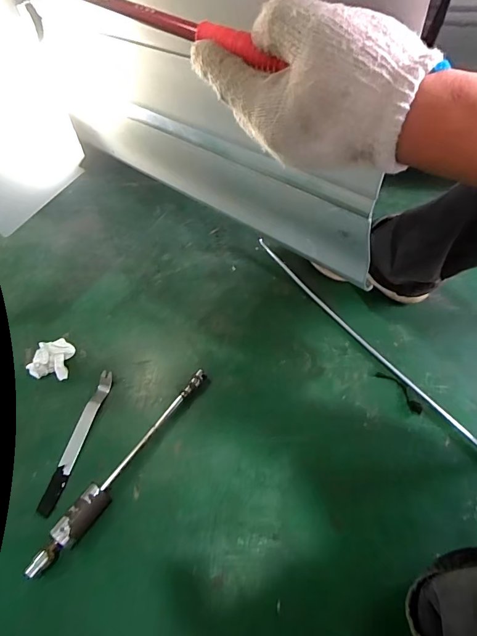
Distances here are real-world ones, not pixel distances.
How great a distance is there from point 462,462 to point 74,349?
28.34 inches

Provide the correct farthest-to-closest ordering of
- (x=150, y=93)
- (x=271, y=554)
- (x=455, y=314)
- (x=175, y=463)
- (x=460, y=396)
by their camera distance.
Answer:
(x=455, y=314) → (x=460, y=396) → (x=175, y=463) → (x=271, y=554) → (x=150, y=93)

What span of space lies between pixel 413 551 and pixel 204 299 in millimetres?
568

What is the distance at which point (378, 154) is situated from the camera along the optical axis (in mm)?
226

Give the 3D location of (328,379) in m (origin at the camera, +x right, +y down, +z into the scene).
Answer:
(0.169, 0.115, 0.720)

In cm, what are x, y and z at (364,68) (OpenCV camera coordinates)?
(6.6, -13.1, 20.1)

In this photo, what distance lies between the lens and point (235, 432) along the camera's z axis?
0.66 m

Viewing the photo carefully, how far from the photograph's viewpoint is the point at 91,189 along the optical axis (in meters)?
1.05

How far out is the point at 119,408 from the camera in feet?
2.21

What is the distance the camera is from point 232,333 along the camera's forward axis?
0.78 metres

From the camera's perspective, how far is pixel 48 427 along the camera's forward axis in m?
0.66

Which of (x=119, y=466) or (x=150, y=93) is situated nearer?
(x=150, y=93)

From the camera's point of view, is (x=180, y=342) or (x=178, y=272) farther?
(x=178, y=272)

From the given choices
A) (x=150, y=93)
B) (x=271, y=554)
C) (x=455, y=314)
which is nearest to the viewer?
(x=150, y=93)

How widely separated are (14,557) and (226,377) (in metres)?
0.41

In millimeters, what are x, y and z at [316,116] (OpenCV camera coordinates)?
(44, -115, 217)

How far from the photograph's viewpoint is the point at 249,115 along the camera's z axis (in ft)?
0.81

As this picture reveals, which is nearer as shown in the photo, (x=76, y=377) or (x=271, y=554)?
(x=271, y=554)

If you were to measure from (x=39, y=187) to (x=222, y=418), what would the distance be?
0.47 m

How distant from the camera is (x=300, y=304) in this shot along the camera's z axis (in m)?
0.83

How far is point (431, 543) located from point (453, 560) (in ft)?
0.29

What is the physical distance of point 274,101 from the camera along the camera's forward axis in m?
0.23

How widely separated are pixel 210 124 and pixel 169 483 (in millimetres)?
523
